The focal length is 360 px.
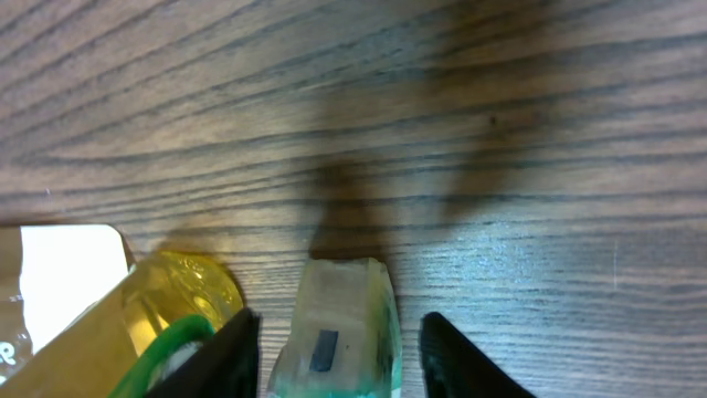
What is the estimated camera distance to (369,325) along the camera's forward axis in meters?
0.098

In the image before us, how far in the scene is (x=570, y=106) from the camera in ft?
0.273

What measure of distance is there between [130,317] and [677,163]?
0.154 meters

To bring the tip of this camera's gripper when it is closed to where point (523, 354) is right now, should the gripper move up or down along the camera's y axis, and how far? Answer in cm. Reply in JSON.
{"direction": "down", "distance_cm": 1.9}

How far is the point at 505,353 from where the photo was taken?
125 millimetres

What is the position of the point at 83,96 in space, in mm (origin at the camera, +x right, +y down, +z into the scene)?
(-86, -33, 115)

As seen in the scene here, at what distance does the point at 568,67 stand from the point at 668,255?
0.059 m

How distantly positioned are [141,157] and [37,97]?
40mm

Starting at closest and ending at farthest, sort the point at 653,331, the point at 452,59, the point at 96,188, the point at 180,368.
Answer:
1. the point at 180,368
2. the point at 452,59
3. the point at 653,331
4. the point at 96,188

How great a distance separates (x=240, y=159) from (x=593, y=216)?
10.2 cm

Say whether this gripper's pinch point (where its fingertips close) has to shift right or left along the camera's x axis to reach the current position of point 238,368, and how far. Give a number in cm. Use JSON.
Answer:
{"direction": "left", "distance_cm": 2.4}

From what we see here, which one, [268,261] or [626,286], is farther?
[268,261]

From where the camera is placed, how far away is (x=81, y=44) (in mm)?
106

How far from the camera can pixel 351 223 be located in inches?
4.47

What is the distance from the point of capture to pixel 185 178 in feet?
0.397

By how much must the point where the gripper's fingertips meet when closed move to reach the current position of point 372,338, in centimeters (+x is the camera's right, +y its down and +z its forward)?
(0.6, 0.3, 0.0)

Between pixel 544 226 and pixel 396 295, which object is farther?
pixel 396 295

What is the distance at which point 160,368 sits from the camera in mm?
105

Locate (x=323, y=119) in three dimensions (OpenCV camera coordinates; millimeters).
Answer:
(-8, -21, 99)

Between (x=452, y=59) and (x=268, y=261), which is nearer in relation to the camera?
(x=452, y=59)

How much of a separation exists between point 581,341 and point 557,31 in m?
0.095

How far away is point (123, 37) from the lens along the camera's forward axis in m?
0.101

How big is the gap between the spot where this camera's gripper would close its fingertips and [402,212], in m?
0.036

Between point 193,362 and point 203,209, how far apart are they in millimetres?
69

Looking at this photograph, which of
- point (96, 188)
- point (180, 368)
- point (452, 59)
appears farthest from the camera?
point (96, 188)

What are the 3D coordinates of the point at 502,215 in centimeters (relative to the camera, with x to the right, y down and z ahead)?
(4.3, 0.5, 10.0)

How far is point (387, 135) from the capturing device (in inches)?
3.82
